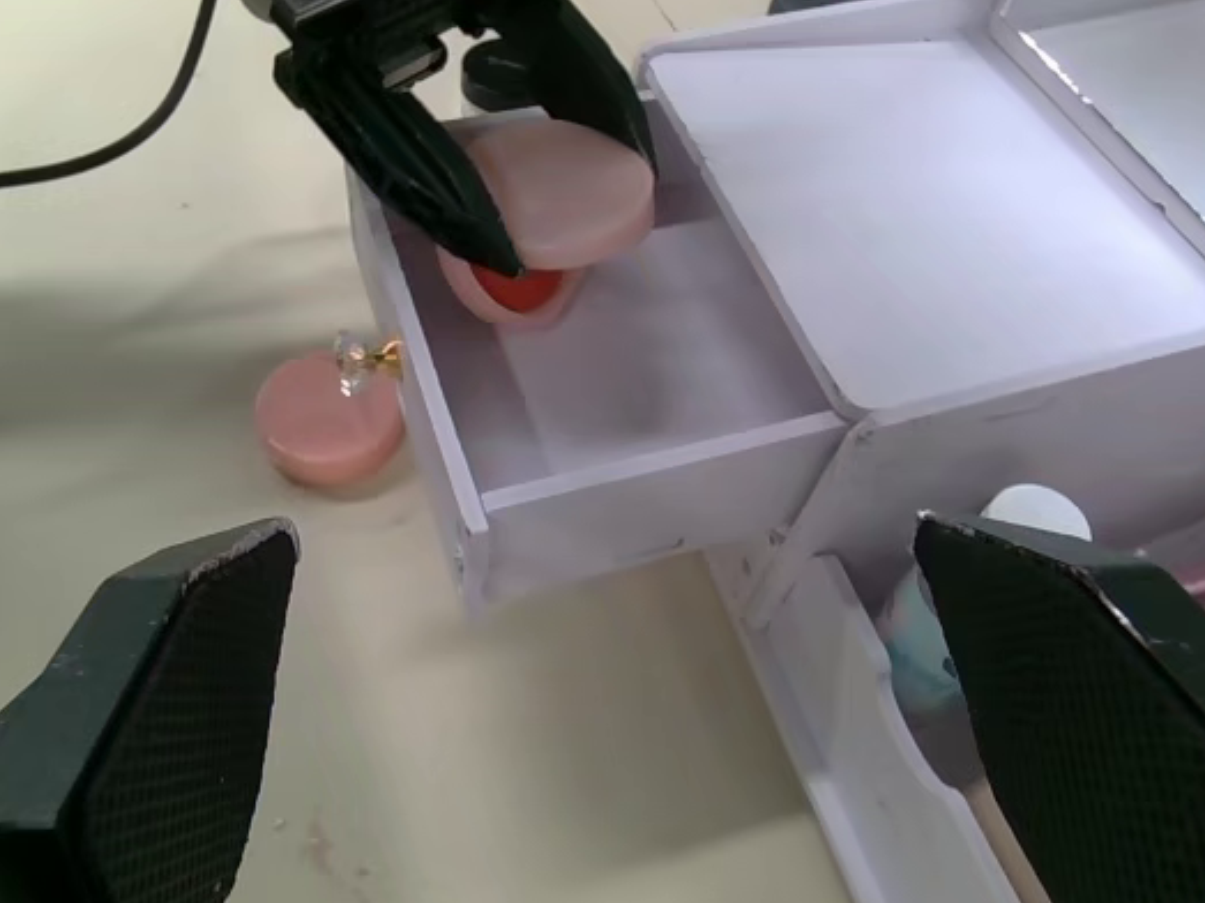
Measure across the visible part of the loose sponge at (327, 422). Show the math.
Real size ~ 5.7 cm
Edges: (258, 394), (394, 450)
Apparent size = sqrt((394 - 258)**2 + (450 - 394)**2) = 147 px
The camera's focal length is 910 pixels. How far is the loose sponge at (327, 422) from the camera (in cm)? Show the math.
Distance from the camera = focal length * real size / apparent size = 910 * 5.7 / 147 = 35.3 cm
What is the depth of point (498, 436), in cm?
25.3
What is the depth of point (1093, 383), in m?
0.22
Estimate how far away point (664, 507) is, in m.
0.21
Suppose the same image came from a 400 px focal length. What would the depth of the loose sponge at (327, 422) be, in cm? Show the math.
Distance from the camera = focal length * real size / apparent size = 400 * 5.7 / 147 = 15.5 cm
